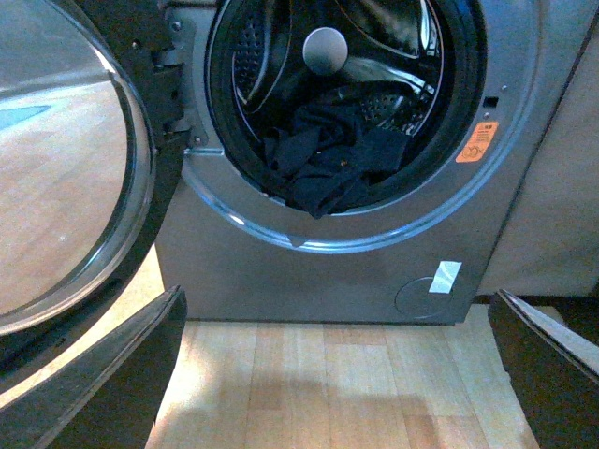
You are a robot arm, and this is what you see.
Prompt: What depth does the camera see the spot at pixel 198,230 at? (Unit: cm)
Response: 64.3 centimetres

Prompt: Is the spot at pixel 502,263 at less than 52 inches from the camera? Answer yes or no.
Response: yes

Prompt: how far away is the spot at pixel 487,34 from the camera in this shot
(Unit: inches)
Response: 18.4 inches

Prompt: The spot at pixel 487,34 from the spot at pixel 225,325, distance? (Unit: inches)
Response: 25.6 inches

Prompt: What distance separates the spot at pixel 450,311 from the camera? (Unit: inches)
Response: 29.9 inches

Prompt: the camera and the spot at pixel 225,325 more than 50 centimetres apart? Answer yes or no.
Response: yes

